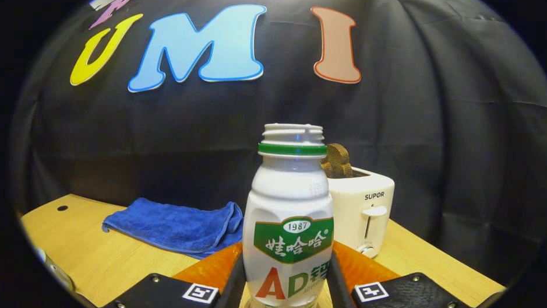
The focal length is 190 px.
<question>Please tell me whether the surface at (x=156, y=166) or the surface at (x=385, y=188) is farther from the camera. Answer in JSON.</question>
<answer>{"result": "surface at (x=156, y=166)"}</answer>
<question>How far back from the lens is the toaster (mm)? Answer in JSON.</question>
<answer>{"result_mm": 210}</answer>
